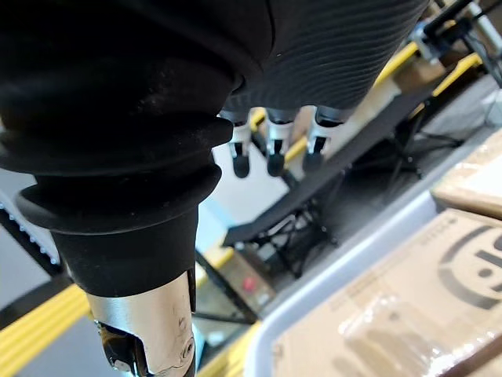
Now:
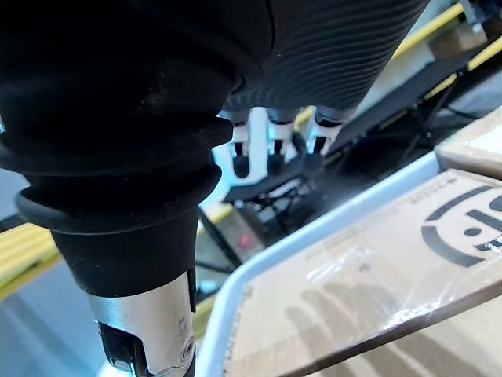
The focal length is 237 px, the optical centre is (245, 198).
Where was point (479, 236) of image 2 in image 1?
[492, 276]
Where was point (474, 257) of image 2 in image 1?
[492, 298]
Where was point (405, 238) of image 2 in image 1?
[426, 282]
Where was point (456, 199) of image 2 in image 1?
[462, 239]
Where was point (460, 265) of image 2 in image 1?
[481, 307]
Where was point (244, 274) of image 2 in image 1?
[268, 331]
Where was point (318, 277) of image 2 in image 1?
[350, 330]
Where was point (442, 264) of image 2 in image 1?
[466, 308]
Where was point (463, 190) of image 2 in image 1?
[465, 230]
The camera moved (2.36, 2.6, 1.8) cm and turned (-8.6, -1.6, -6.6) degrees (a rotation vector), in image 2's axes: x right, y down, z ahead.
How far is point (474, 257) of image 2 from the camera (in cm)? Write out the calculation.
In image 1: (492, 298)
Lens distortion: too large to triangulate
Depth ≈ 13.4 cm
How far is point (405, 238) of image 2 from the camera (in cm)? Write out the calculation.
In image 1: (426, 282)
Lens distortion: small
Corrected for the turn = (426, 282) rotated by (8.6, 1.6, 6.6) degrees = (419, 265)
Disparity in y = 265 - 238 = 27 px
Pixels from centre = 265 - 198 = 67 px
Depth = (focal length * move down - pixels from centre * move ahead) / disparity = (237 * 2.6 - 67 * 1.8) / 27 = (616.2 - 120.6) / 27 = 495.6 / 27 = 18.4 cm
